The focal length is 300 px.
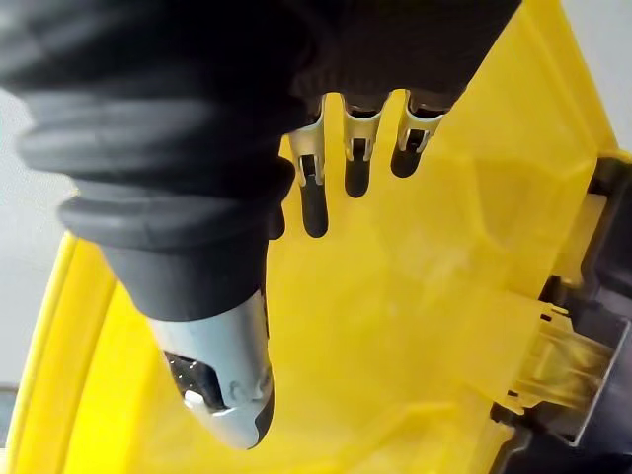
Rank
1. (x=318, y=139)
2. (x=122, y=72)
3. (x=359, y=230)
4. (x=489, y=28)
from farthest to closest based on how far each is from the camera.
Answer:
1. (x=359, y=230)
2. (x=318, y=139)
3. (x=489, y=28)
4. (x=122, y=72)

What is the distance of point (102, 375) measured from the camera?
0.443 feet

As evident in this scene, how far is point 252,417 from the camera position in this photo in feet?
0.256

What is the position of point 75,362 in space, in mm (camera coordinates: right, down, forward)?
(-98, 49, 125)

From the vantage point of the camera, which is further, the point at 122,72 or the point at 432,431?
the point at 432,431

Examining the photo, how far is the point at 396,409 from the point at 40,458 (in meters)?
0.234

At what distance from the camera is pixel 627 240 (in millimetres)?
244

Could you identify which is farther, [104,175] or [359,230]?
[359,230]

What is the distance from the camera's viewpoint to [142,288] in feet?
0.190

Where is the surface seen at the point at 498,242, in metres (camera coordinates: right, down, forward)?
(0.172, -0.005, 0.268)

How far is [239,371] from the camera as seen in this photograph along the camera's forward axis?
0.229 feet

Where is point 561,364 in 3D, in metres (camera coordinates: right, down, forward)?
(0.227, 0.105, 0.263)

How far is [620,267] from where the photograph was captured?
0.246 m

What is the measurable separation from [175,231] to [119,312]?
0.109 meters

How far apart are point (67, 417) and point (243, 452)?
109mm

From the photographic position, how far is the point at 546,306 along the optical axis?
0.269 meters

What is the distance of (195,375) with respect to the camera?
0.067 metres

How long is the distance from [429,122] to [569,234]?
0.782ft

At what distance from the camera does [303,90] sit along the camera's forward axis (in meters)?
0.061

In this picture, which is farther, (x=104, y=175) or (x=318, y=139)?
(x=318, y=139)

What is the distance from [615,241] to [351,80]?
31.0cm

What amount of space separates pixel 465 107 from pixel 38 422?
0.296 meters

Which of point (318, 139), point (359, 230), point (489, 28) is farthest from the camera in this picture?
point (359, 230)
